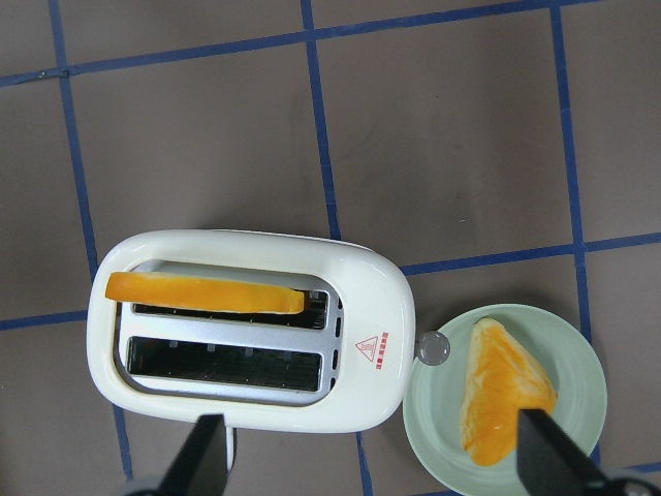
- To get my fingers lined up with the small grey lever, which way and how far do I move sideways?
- right: 56 mm
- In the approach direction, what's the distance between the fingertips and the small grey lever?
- about 174 mm
